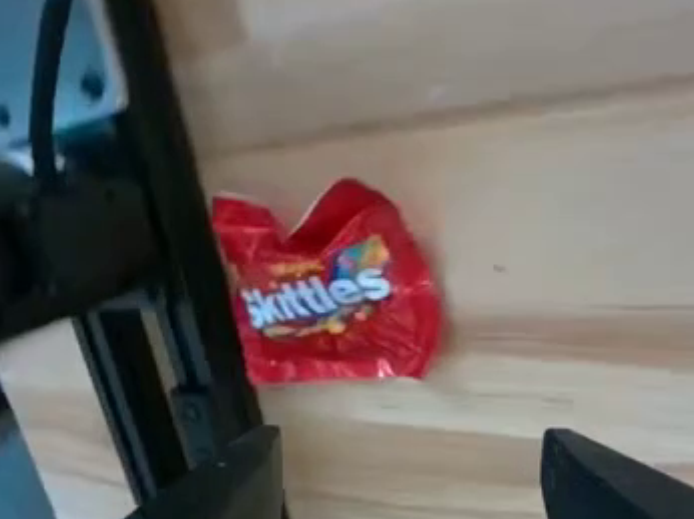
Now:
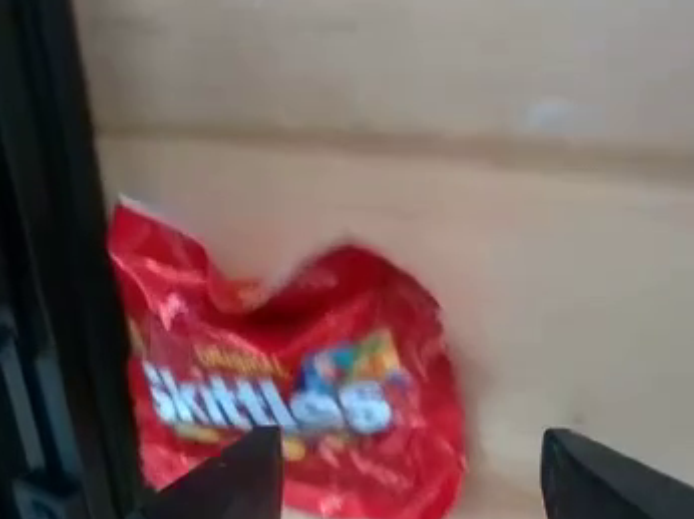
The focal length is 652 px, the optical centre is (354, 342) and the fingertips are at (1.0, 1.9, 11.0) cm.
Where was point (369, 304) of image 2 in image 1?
[363, 218]
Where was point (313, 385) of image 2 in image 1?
[341, 275]
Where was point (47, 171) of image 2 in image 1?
[173, 184]
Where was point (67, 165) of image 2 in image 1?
[183, 179]
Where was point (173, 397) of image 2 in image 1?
[261, 307]
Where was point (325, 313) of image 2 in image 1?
[340, 229]
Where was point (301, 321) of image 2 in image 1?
[327, 237]
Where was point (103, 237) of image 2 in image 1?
[208, 220]
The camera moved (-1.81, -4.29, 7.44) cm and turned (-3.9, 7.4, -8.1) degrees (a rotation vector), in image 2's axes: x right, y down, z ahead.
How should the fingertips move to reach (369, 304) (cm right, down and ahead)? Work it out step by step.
Same point in image 1: (363, 218)
Lens distortion: small
Without the rotation = (363, 218) rotated by (3.9, -7.4, 8.1) degrees = (299, 167)
Disparity in y = 167 - 304 = -137 px
Pixels from centre = 167 - 342 = -175 px
Depth = (focal length * move down - pixels from centre * move ahead) / disparity = (652 * (-4.29) - (-175) * 7.44) / (-137) = (-2797.08 - (-1302)) / (-137) = -1495.08 / (-137) = 10.9 cm
Right of the camera = (x - centre x) * depth / focal length = (369 - 354) * 10.9 / 652 = 0.3 cm
Down from the camera = (y - centre y) * depth / focal length = (304 - 342) * 10.9 / 652 = -0.6 cm
From the fingertips = (right, down, depth) - fingertips = (0.3, -0.6, 10.9) - (1.0, 1.9, 11.0) = (-0.7, -2.5, -0.1) cm
Is that point where the fingertips would close? no
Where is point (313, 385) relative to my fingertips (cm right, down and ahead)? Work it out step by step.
Same point in image 1: (341, 275)
Lens distortion: small
Without the rotation = (341, 275) rotated by (3.9, -7.4, 8.1) degrees = (269, 222)
Disparity in y = 222 - 385 = -163 px
Pixels from centre = 222 - 342 = -120 px
Depth = (focal length * move down - pixels from centre * move ahead) / disparity = (652 * (-4.29) - (-120) * 7.44) / (-163) = (-2797.08 - (-892.8)) / (-163) = -1904.28 / (-163) = 11.7 cm
Right of the camera = (x - centre x) * depth / focal length = (313 - 354) * 11.7 / 652 = -0.7 cm
Down from the camera = (y - centre y) * depth / focal length = (385 - 342) * 11.7 / 652 = 0.8 cm
From the fingertips = (right, down, depth) - fingertips = (-0.7, 0.8, 11.7) - (1.0, 1.9, 11.0) = (-1.7, -1.1, 0.7) cm
Is that point where the fingertips would close? maybe
